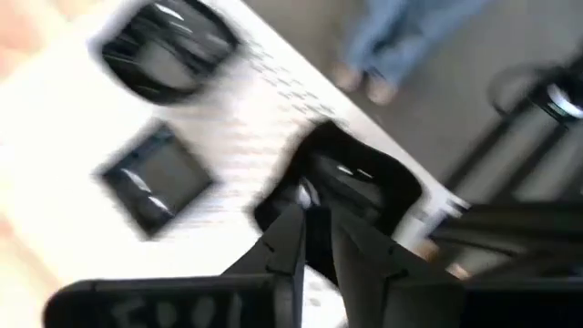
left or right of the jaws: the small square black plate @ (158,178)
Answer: Left.
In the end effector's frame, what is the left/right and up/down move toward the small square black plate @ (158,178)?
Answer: Left: 0.109m, down: 0.026m.
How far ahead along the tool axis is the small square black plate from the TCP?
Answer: 0.102m.
